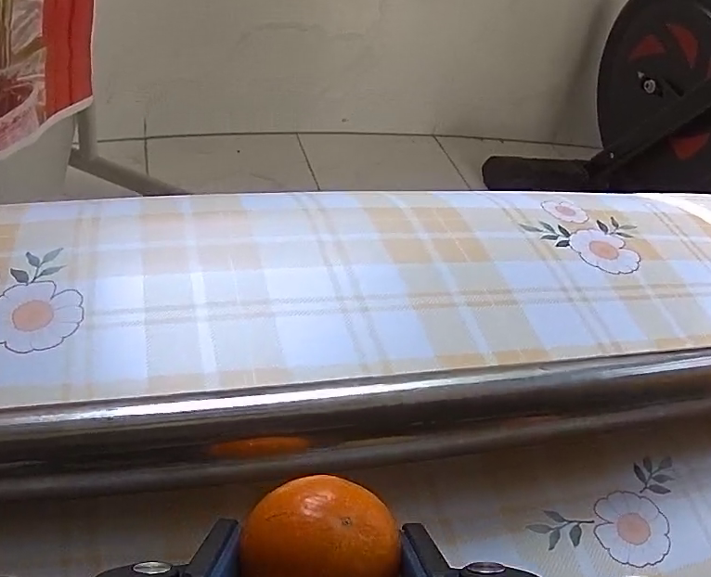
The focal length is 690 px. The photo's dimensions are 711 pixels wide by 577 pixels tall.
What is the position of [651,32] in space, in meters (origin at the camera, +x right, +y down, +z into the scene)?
(0.560, -0.499, 1.174)

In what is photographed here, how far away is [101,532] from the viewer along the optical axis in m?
0.18

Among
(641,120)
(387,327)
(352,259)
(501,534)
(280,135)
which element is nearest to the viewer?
(501,534)

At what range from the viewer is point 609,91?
4.230 ft

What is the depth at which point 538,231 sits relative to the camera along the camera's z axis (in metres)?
0.35

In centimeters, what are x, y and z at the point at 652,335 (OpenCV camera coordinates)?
(13.5, 1.8, 29.5)

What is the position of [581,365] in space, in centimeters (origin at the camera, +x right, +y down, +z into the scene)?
(7.7, 2.5, 22.7)

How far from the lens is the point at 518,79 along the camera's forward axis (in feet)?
4.72

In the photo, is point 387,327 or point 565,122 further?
point 565,122

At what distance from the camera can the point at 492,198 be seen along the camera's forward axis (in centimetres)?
37.4

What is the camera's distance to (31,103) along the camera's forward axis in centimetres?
88.0

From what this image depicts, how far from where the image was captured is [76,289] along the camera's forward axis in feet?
0.85

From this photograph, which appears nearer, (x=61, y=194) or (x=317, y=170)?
(x=61, y=194)

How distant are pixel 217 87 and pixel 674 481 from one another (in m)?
1.19

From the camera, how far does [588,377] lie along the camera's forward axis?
22.3cm

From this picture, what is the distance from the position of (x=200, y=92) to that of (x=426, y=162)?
46.6cm

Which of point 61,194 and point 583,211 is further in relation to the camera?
point 61,194

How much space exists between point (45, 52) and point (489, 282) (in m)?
0.81

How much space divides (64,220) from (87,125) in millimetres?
842

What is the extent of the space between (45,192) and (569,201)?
87.6cm

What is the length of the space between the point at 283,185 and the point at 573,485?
1.08 m

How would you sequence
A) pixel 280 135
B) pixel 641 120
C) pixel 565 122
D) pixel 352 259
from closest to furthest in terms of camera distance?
pixel 352 259 < pixel 641 120 < pixel 280 135 < pixel 565 122

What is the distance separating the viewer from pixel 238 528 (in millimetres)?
134
